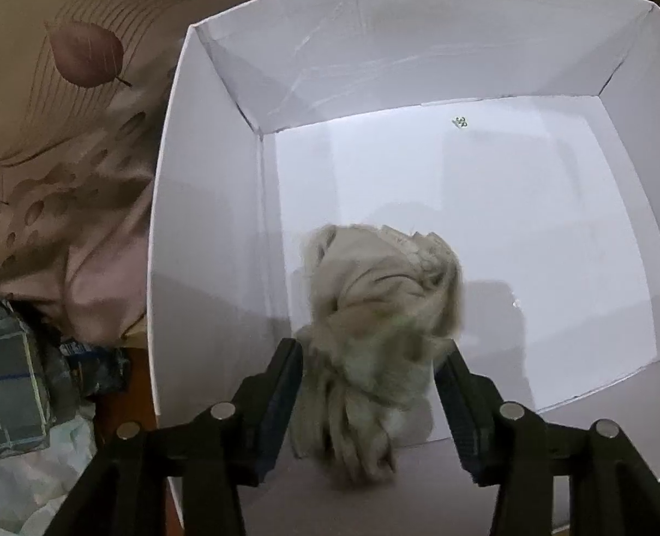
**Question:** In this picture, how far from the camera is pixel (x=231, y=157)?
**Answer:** 17.3 cm.

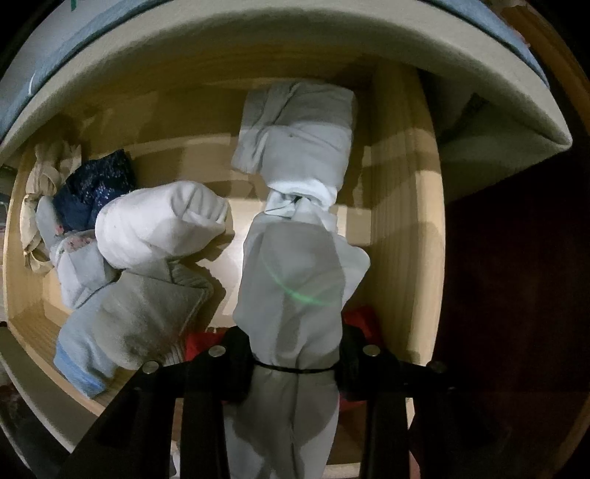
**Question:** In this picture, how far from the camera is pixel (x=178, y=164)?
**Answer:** 17.6 cm.

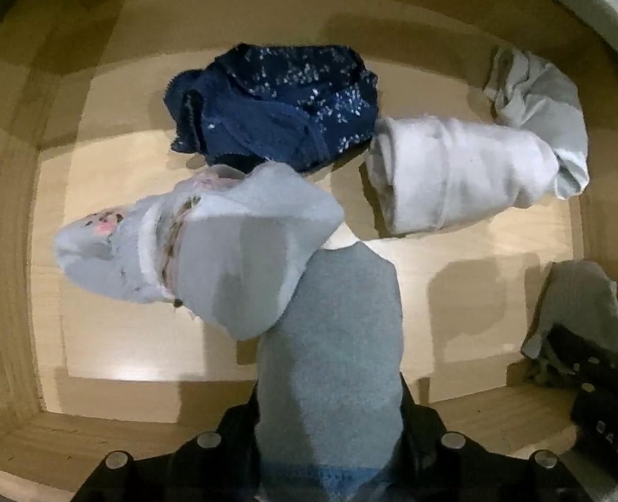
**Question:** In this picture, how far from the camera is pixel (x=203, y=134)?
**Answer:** 12.0 cm.

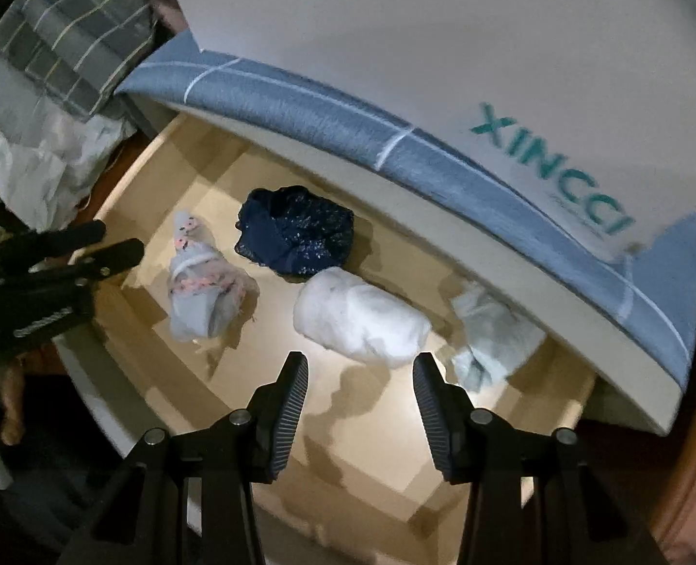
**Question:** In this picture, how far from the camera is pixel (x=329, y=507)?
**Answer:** 16.7 cm.

